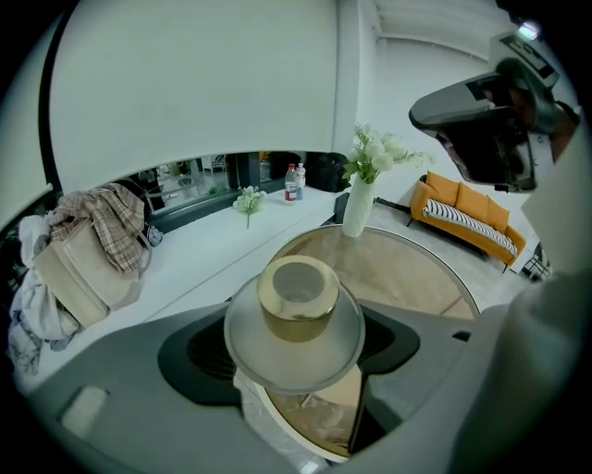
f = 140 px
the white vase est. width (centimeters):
7.2
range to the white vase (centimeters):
37.1
